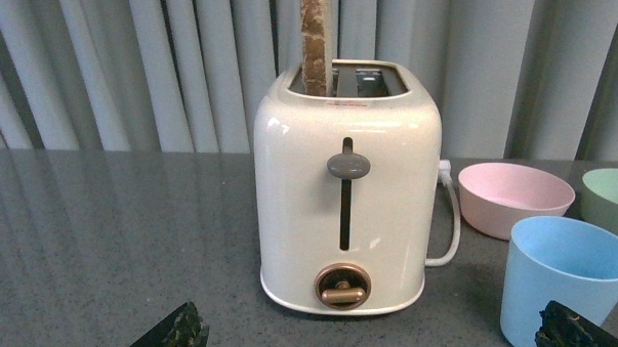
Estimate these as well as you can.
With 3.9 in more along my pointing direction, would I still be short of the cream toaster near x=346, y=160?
Yes
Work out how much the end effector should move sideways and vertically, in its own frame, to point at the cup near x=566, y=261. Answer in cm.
17.0 cm right and 10.9 cm down
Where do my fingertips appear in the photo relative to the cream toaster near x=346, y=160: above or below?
Below
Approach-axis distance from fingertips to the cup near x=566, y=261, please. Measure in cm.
17.1 cm
